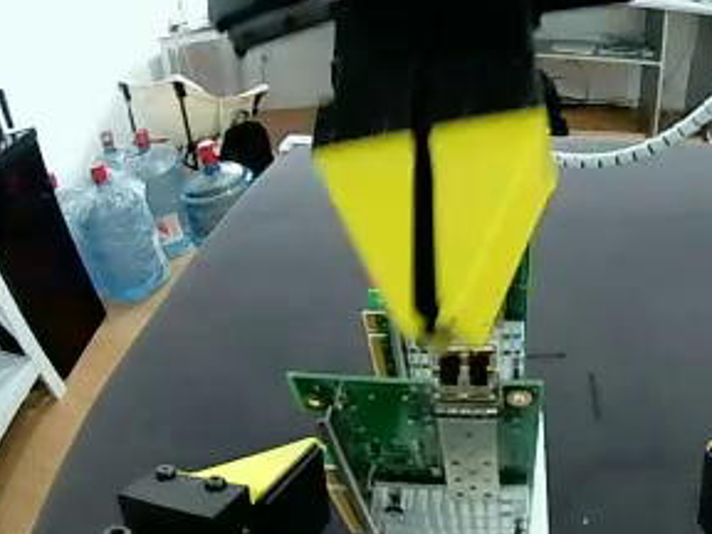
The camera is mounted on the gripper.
The distance between the camera and the spot at pixel [451, 270] comes out to 9.1 centimeters.
The distance between the lens and the spot at pixel [589, 255] is 39.3 centimeters.
How much farther the spot at pixel [557, 67] is than the spot at pixel [710, 404] from the camera: 228.2 centimeters.
A string stretched from the spot at pixel [451, 270] to the spot at pixel [651, 470] would measure 22.3 centimeters.
A straight line from the spot at pixel [557, 67] to the spot at pixel [112, 58] would be 233.2 centimeters long.
Measured from the camera, the spot at pixel [475, 453] is 12.9 centimeters away.
In terms of distance to the camera, between the spot at pixel [651, 470] and the spot at pixel [112, 58] the larger belongs to the spot at pixel [112, 58].
